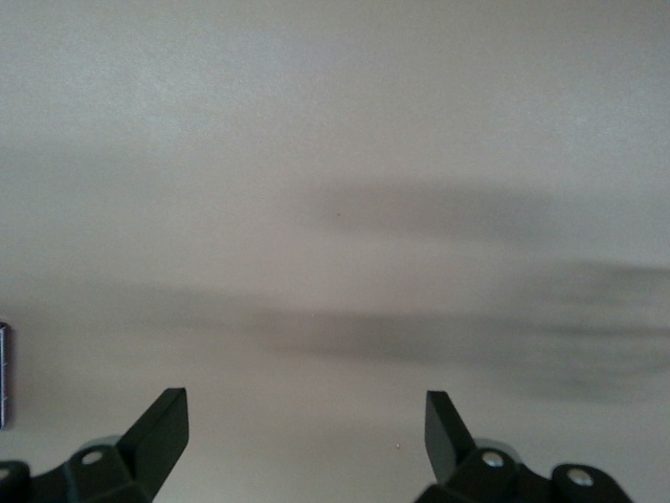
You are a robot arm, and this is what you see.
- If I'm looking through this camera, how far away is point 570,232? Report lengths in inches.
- Approximately 10.1 in
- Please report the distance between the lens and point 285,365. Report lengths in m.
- Approximately 0.281 m
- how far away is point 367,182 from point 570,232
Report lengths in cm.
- Approximately 13.3 cm
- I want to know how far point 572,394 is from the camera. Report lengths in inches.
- Approximately 11.3 in
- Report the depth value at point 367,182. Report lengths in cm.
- Approximately 24.9 cm
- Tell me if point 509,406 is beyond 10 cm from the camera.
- Yes
